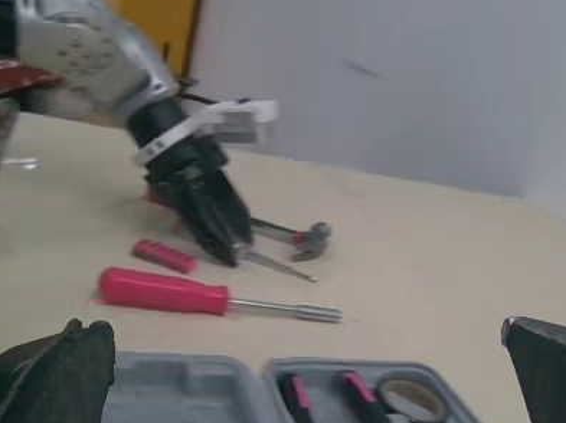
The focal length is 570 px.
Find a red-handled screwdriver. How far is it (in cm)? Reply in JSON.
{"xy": [124, 287], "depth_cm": 36.5}
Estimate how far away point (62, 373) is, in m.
0.075
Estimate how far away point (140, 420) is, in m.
0.264
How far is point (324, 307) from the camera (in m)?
0.434
